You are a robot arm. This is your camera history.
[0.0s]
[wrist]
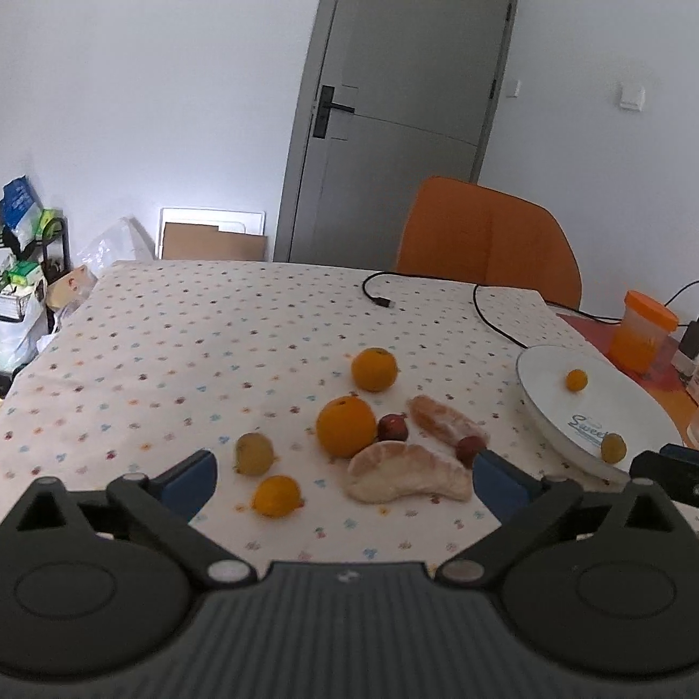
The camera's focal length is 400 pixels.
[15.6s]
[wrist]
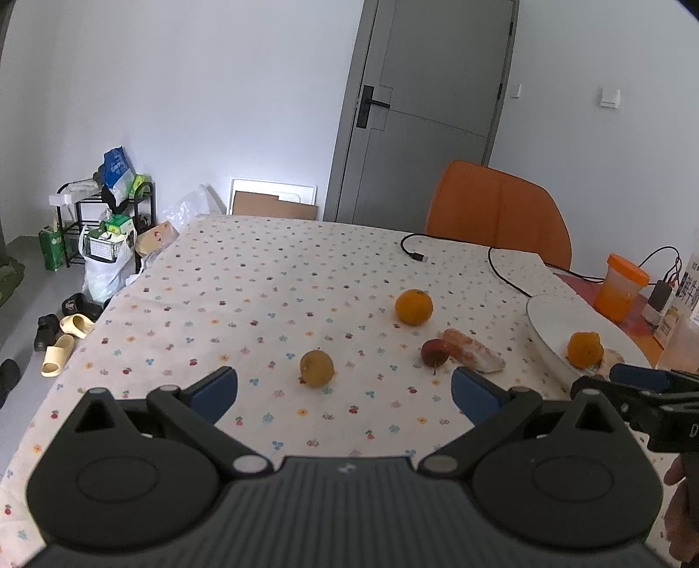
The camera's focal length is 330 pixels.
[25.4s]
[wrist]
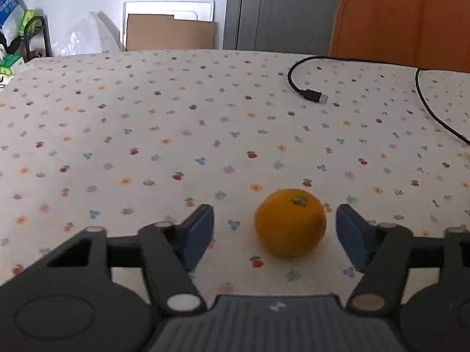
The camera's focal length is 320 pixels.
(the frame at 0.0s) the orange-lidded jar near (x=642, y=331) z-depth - 48.6 cm
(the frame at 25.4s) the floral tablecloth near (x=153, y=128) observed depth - 24.4 cm
